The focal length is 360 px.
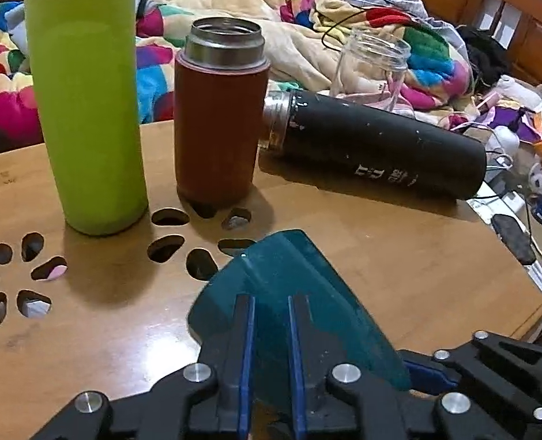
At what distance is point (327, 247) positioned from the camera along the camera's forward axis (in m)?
0.246

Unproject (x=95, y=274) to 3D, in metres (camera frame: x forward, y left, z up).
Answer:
(0.200, 0.109, -0.034)

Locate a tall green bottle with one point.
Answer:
(86, 97)

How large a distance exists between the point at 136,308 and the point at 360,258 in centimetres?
15.3

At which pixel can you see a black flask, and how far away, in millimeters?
(376,151), 273 millimeters

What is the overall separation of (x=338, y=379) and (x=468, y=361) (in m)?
0.107

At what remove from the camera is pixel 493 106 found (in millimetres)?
832

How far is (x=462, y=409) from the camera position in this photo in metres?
0.063

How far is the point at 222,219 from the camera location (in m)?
0.250

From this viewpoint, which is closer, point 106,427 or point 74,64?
point 106,427

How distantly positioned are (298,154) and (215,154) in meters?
0.085

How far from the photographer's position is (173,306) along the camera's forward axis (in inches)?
7.70

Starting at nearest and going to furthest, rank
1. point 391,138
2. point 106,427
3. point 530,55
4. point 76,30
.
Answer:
point 106,427
point 76,30
point 391,138
point 530,55

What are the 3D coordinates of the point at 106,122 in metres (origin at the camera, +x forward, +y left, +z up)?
(0.171, 0.088, 0.052)

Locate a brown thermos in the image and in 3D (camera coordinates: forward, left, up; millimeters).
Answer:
[219, 114], at (201, 30, 62)

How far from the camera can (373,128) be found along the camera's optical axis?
26.9 cm

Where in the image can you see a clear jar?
(368,65)

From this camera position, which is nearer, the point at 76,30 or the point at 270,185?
the point at 76,30

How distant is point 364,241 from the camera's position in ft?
0.839

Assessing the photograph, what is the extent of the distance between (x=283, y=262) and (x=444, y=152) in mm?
209

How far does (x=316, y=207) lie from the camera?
27.3 cm
